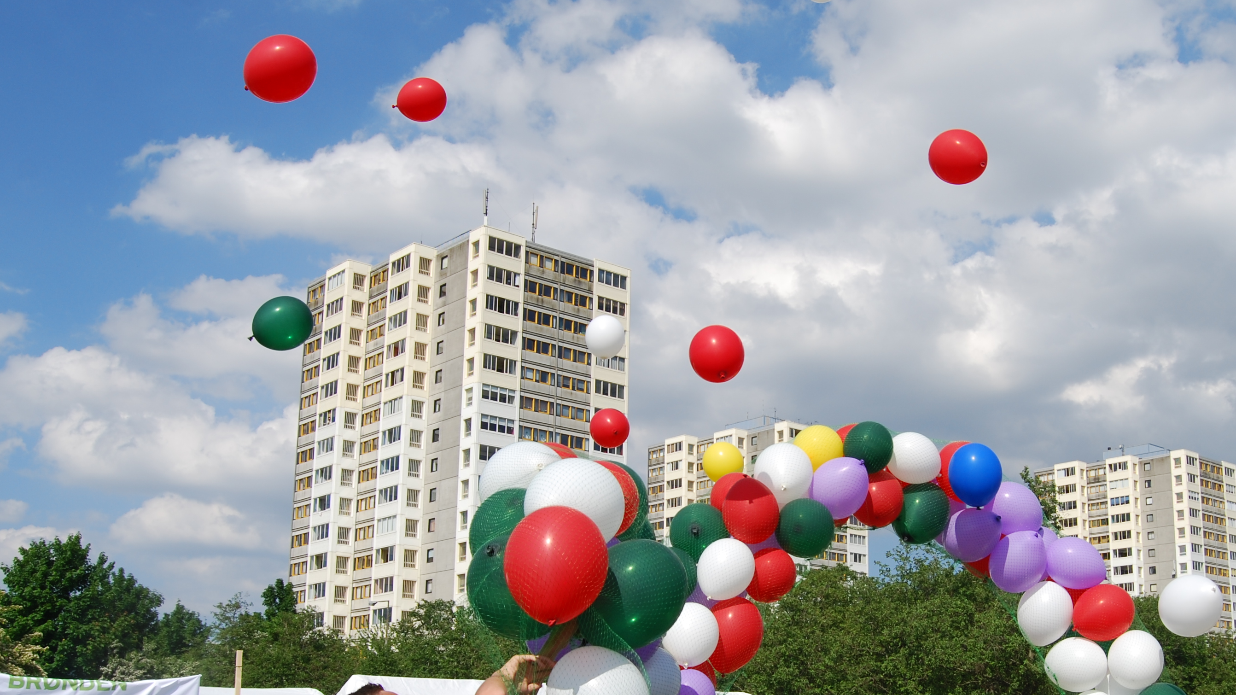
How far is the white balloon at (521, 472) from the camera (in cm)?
548.8
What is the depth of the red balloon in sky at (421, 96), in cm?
718.4
